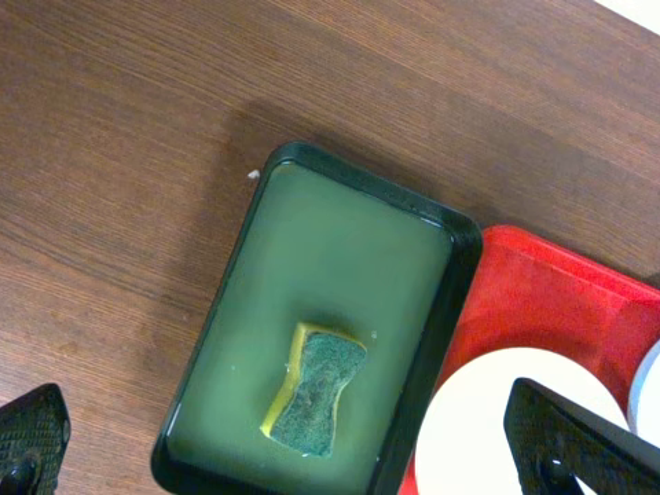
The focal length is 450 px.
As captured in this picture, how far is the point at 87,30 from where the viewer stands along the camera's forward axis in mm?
334

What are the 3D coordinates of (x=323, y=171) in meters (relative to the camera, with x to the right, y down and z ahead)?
(-0.006, -0.063, 0.368)

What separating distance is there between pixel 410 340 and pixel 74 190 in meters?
0.299

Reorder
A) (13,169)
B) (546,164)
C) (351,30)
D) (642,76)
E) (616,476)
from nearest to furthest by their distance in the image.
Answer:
(616,476), (13,169), (351,30), (546,164), (642,76)

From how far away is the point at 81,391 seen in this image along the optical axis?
323mm

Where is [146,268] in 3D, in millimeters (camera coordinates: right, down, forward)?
(-144, 17, 339)

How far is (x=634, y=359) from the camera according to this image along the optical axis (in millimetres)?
453

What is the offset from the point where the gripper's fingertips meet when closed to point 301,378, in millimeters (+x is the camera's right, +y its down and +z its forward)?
(-13, 67, 249)

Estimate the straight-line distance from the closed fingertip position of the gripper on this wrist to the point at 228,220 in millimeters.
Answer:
279

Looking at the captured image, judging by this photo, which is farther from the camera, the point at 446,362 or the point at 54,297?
the point at 446,362

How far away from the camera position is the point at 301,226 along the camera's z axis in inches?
14.54

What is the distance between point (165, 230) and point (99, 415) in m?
0.151

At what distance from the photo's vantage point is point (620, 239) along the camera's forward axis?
0.457m

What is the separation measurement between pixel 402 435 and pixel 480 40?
0.358 metres

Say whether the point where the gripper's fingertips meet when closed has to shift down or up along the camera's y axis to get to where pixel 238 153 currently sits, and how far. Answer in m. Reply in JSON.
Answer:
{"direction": "up", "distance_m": 0.111}

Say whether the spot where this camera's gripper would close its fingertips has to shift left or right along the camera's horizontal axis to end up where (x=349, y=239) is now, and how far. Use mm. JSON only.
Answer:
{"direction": "right", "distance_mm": 25}

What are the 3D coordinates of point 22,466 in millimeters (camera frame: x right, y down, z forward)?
(-56, 40, 75)

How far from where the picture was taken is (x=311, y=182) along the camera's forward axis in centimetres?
37.2

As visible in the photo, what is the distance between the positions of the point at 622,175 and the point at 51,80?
52.1 centimetres

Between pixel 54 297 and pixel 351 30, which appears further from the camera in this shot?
pixel 351 30

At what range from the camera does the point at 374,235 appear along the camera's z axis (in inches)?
15.17

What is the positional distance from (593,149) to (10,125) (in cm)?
51.4

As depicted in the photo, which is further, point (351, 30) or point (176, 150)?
point (351, 30)

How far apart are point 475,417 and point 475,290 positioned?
4.37 inches

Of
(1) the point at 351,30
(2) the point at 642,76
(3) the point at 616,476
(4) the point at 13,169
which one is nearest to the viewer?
(3) the point at 616,476

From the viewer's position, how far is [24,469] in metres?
0.076

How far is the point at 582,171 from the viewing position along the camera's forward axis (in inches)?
17.65
